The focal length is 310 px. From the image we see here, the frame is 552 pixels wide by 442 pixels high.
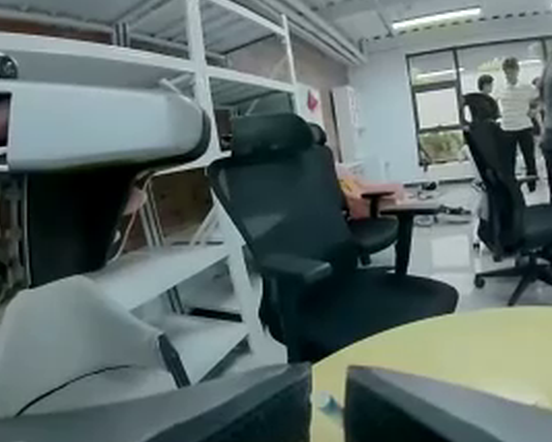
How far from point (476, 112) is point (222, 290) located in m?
1.675

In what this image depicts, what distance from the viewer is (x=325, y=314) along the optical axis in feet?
2.925

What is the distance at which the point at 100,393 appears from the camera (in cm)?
69.6

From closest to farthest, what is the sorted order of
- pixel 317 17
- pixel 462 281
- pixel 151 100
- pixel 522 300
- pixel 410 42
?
1. pixel 151 100
2. pixel 522 300
3. pixel 462 281
4. pixel 317 17
5. pixel 410 42

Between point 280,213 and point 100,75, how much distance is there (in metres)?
0.866

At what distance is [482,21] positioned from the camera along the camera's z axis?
335.0cm

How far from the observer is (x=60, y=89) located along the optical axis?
3.56 inches

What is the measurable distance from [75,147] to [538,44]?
5481mm

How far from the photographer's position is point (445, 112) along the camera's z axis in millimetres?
3868

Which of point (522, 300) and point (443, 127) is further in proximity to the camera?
point (443, 127)

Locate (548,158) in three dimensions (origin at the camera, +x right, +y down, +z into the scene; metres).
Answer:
(1.589, -0.369, 1.382)

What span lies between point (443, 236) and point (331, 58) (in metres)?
3.048

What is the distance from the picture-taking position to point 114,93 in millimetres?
101

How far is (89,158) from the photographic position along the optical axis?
0.102 metres

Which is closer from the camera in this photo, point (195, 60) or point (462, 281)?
point (195, 60)

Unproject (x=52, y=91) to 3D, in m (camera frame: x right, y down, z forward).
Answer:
(-0.074, -0.040, 0.089)

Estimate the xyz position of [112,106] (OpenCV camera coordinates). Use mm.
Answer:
(-58, -39, 102)

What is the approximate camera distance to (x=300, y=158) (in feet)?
3.757

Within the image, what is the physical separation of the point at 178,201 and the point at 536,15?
5246mm

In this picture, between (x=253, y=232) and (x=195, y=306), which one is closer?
(x=253, y=232)

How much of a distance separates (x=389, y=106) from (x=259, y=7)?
2461 mm

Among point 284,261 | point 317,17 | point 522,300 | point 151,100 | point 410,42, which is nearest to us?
point 151,100

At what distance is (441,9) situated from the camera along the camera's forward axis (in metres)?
3.092
